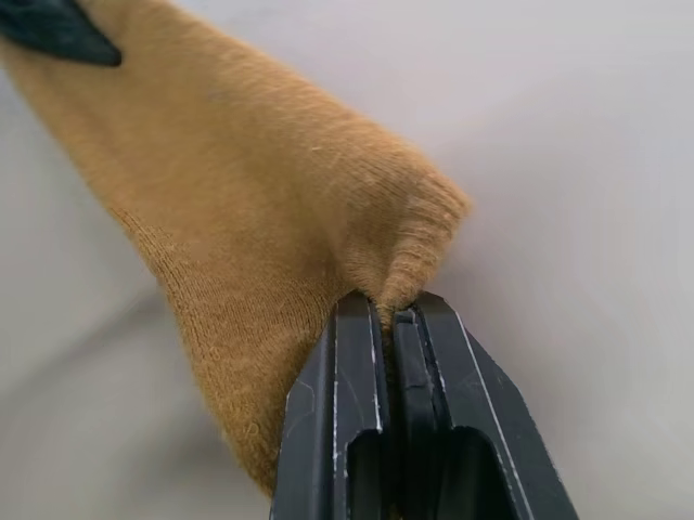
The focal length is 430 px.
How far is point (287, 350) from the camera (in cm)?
8.8
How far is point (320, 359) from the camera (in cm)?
6.8
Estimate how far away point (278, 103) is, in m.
0.11
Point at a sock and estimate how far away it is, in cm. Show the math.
Pixel: (266, 203)
Edge pixels: (145, 261), (376, 125)
Size in the image = sqrt((376 - 145)^2 + (261 - 125)^2) = 268 px
Actual size: about 6.3 cm
Distance = focal length * actual size / size in the image = 430 * 6.3 / 268 = 10.1 cm
